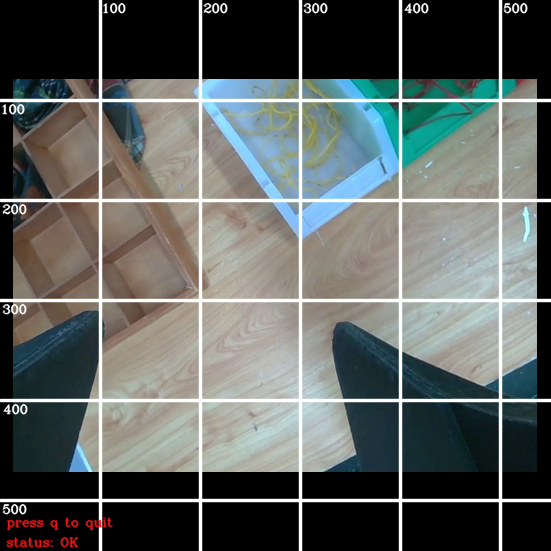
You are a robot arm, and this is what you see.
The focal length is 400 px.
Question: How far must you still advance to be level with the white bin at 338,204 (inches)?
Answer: 9.1 inches.

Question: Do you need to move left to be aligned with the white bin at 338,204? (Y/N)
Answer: N.

